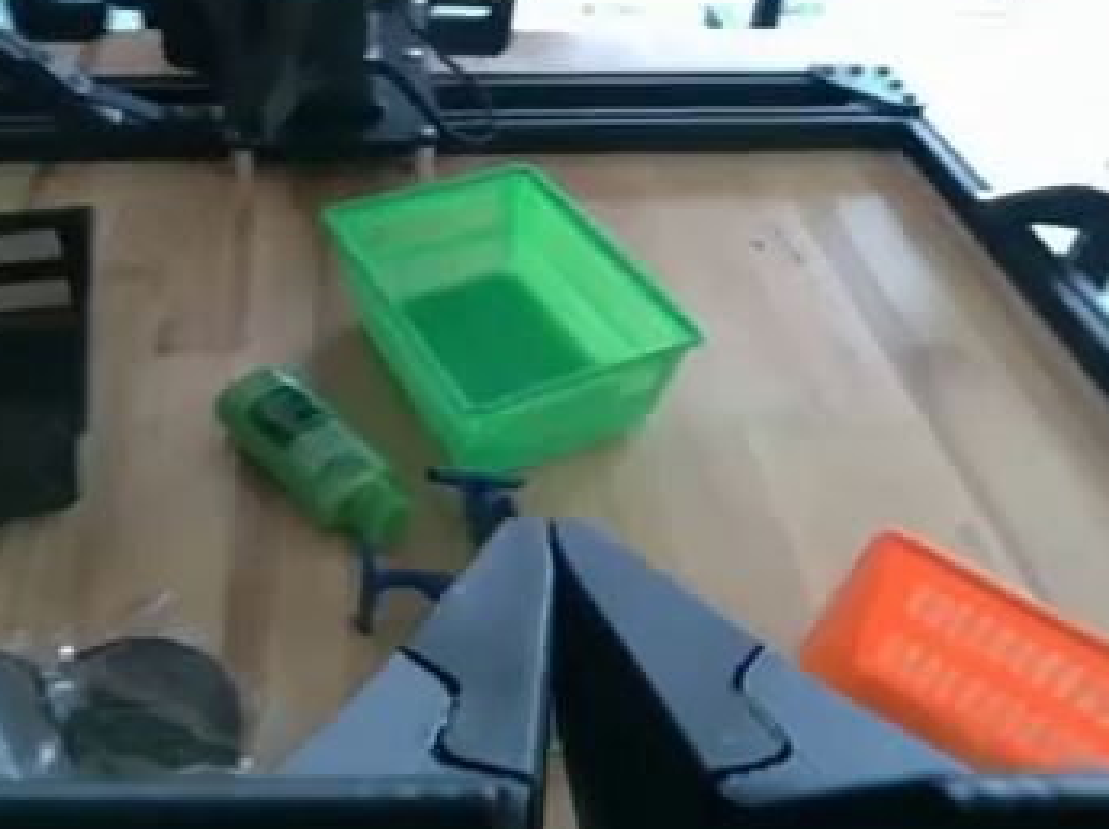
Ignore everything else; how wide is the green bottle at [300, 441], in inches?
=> 1.3 in.
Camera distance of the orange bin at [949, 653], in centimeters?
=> 34.6 cm.
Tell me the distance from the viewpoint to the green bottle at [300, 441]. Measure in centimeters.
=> 41.1 cm.
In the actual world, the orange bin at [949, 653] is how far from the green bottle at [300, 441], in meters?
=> 0.246 m.
